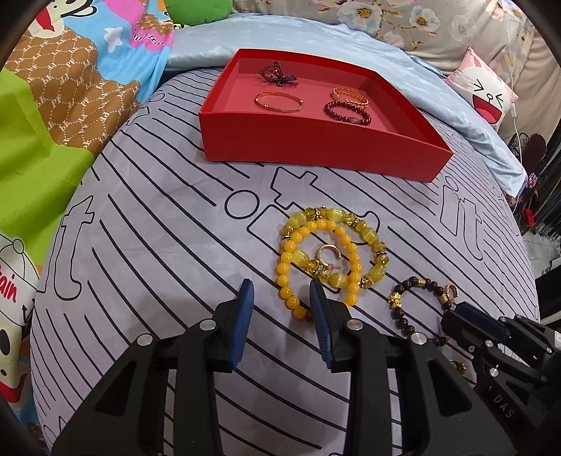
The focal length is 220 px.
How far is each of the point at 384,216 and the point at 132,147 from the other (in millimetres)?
253

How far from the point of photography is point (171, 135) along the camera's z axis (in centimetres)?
18.7

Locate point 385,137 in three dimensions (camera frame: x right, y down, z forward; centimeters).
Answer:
(8.6, -7.4, 15.1)

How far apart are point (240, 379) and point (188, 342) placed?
0.186 feet

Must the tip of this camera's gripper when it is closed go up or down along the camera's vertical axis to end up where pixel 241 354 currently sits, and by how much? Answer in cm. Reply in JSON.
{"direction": "down", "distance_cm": 1.7}

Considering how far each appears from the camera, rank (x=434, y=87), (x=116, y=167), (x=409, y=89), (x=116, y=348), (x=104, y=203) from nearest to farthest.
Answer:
1. (x=116, y=348)
2. (x=104, y=203)
3. (x=116, y=167)
4. (x=409, y=89)
5. (x=434, y=87)

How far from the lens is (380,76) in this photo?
0.269 metres

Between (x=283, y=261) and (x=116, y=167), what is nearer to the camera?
(x=283, y=261)

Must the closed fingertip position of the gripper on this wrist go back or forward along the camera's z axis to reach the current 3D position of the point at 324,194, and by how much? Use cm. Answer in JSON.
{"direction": "forward", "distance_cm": 4.1}

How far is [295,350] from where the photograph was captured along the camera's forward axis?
0.111 meters

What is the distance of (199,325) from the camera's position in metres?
0.074

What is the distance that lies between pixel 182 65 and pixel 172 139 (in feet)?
0.753

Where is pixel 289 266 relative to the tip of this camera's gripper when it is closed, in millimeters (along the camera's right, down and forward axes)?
(6, -10, 7)

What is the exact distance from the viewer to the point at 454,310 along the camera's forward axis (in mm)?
128

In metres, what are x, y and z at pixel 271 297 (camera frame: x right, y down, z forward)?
(-0.005, 0.042, 0.126)

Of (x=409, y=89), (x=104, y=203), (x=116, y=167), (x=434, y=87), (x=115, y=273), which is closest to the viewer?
(x=115, y=273)

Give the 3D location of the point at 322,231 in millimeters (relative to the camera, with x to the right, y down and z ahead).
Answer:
(30, 3, 153)

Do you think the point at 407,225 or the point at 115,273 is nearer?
the point at 115,273

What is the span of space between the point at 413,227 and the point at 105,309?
25.1 centimetres

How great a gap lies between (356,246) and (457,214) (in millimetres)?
157

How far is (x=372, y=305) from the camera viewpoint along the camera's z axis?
130 millimetres

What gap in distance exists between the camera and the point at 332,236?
0.499ft

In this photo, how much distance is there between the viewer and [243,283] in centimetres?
11.5

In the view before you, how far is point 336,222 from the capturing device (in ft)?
0.518

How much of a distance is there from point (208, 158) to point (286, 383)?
0.575 ft

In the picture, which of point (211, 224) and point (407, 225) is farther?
point (407, 225)

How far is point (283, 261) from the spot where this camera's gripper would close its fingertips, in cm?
1.4
